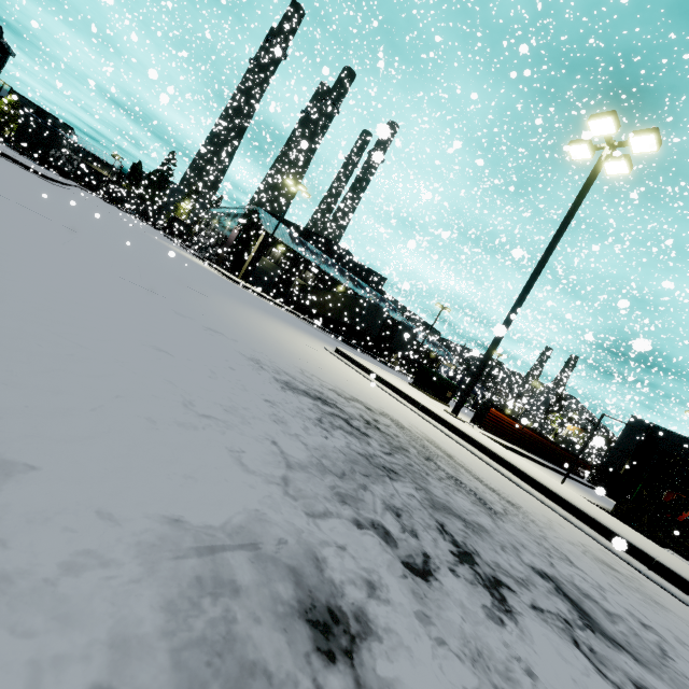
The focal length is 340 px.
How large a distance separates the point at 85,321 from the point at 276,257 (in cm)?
4023

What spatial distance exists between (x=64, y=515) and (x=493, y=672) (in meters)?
1.68

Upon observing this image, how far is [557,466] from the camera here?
17.5 m

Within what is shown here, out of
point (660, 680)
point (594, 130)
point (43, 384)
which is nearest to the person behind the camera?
point (43, 384)

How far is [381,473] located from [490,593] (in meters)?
1.14

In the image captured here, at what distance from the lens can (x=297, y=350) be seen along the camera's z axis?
25.7ft

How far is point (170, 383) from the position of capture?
2305 mm

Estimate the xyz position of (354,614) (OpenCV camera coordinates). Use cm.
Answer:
(4, 99, 126)

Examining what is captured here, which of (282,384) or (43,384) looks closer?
(43,384)

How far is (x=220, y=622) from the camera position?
96cm

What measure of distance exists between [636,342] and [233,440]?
388 cm

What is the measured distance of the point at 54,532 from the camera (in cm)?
96

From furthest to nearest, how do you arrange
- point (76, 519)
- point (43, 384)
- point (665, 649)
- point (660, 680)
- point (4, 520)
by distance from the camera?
point (665, 649), point (660, 680), point (43, 384), point (76, 519), point (4, 520)

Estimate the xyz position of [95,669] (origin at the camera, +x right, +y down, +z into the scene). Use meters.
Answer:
(-0.53, 0.69, 0.73)

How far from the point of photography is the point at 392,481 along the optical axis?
287cm

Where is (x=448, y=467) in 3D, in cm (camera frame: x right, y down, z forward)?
(138, 164, 457)

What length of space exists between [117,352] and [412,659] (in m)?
2.35

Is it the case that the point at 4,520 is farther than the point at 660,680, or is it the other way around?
the point at 660,680

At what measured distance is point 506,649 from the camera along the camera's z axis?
5.06 ft

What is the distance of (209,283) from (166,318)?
9.25m

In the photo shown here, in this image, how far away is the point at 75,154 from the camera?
42500mm

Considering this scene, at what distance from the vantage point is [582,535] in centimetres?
520

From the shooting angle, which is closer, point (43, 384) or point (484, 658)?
point (484, 658)
